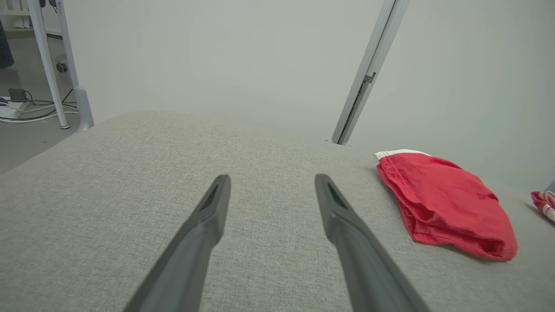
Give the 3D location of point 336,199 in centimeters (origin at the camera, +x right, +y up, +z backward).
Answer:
(2.5, -1.4, -8.8)

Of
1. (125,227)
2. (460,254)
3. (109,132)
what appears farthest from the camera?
(109,132)

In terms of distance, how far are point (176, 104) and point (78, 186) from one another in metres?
0.670

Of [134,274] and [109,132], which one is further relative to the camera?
[109,132]

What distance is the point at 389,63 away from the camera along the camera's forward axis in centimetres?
72.4

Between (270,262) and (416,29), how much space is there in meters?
0.858

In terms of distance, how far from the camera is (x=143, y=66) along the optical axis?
2.481 ft

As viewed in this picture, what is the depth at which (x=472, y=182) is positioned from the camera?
0.289 m

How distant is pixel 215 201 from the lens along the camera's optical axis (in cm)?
8.7

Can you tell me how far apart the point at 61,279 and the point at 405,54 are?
95.1cm

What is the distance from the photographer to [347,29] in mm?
678

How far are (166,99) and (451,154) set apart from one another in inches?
46.76

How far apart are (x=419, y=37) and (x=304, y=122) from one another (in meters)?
0.478

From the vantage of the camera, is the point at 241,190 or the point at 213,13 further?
the point at 213,13

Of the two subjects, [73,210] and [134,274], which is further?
[73,210]

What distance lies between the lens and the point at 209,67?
0.752 m

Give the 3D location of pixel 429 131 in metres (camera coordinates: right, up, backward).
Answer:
(0.618, 0.138, -0.832)

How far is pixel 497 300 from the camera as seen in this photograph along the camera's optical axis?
8.10 inches

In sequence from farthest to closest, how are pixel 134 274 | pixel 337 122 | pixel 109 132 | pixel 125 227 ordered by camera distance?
pixel 337 122 > pixel 109 132 > pixel 125 227 > pixel 134 274

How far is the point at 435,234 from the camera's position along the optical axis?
0.248 m

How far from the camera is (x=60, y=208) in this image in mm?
203

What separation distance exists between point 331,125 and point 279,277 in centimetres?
73.8

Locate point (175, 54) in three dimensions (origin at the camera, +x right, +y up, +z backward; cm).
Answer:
(-35.4, 39.5, -73.3)
